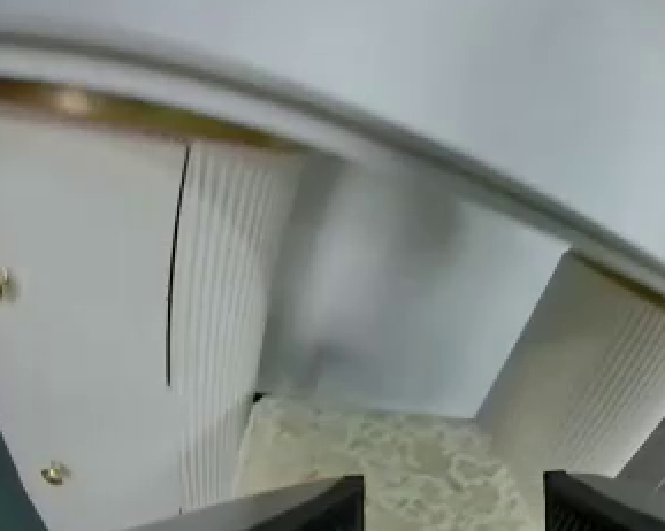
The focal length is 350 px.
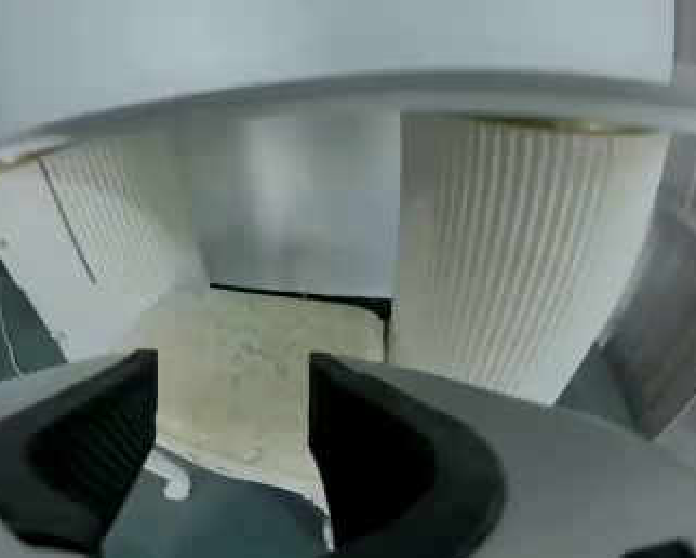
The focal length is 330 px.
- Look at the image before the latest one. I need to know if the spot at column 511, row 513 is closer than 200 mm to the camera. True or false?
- False
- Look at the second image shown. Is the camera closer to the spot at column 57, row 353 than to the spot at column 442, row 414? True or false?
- False
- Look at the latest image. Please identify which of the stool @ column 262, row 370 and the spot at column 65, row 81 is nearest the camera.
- The stool @ column 262, row 370
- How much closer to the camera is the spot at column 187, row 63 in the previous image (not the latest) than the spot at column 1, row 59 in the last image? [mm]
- 238 mm
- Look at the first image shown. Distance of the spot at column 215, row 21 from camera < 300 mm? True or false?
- False
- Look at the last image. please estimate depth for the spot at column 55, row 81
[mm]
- 624 mm
